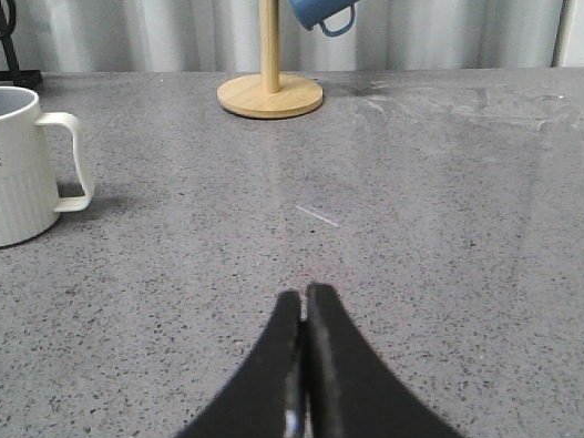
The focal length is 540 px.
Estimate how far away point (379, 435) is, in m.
0.06
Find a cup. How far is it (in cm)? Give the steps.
Location: (0, 182)
Endpoints: (22, 88), (22, 242)
Size in pixels = 242 - 88 = 154 px
Actual size ≈ 11.2 cm
Depth = focal length · actual size / size in pixels = 540 · 11.2 / 154 = 39.3 cm
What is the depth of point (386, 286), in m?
0.35
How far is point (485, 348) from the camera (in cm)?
30.0
